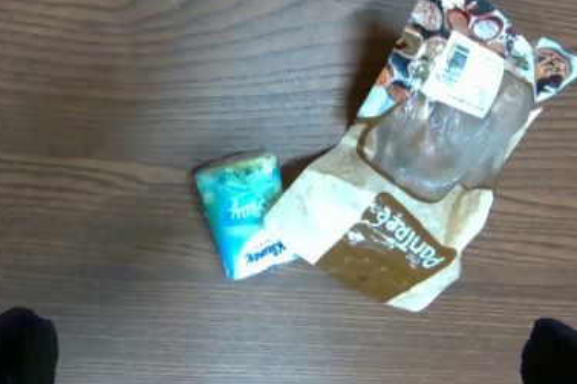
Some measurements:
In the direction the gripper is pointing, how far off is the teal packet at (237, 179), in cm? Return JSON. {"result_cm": 20.3}
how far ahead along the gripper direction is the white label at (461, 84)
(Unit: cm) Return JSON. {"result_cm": 21.6}
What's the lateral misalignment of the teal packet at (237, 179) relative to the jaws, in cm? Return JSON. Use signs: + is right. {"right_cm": -3.0}
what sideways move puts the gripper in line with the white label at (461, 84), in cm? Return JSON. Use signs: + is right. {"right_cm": 10.4}
